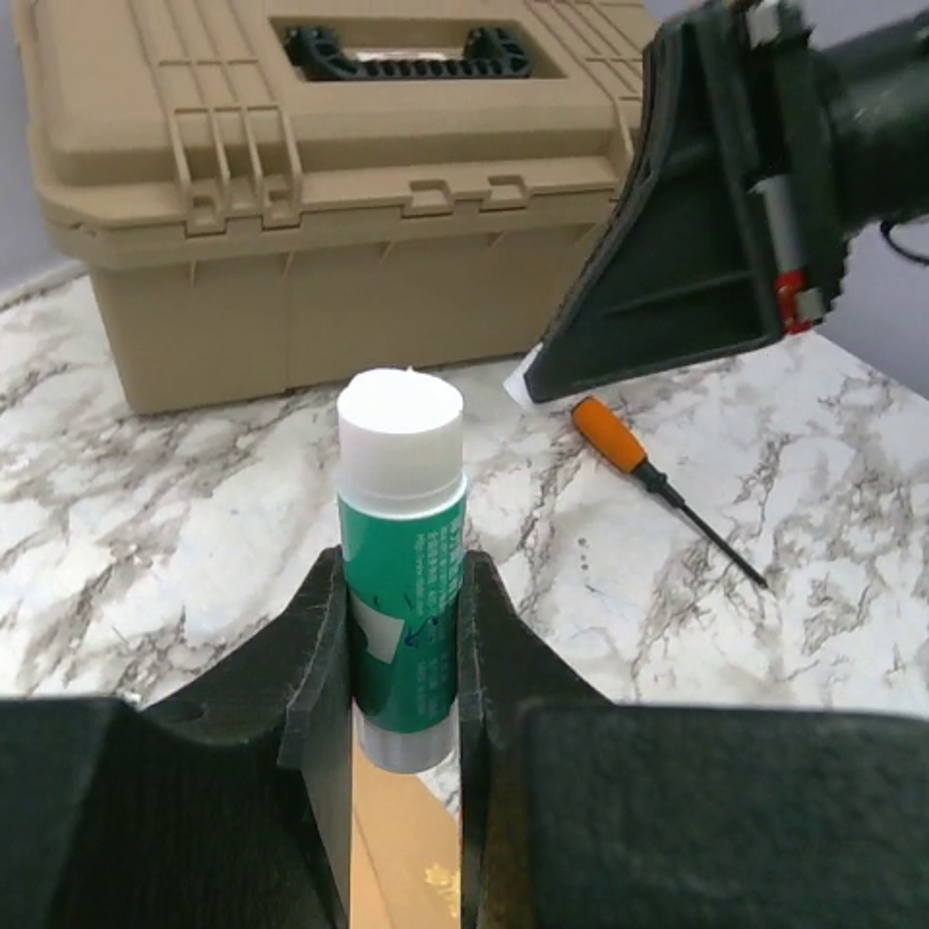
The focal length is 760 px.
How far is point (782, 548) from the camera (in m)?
0.556
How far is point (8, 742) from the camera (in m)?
0.033
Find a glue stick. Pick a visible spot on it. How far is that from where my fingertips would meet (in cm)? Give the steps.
Where the fingertips would meet: at (413, 570), depth ≈ 14.9 cm
Glue stick: at (399, 417), depth ≈ 10.1 cm
Forward = object depth - fingertip depth = 10.1 - 14.9 = -4.8 cm
Right of the fingertips ≈ 0.0 cm
Down from the fingertips ≈ -2.6 cm
Total distance = √(forward² + right² + down²) = √((-4.8)² + 0.0² + (-2.6)²) = 5.5 cm
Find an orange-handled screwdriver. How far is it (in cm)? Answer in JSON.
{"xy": [593, 417], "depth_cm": 57.0}
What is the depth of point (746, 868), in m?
0.030
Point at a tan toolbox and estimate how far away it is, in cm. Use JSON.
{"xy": [306, 192], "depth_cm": 39.9}
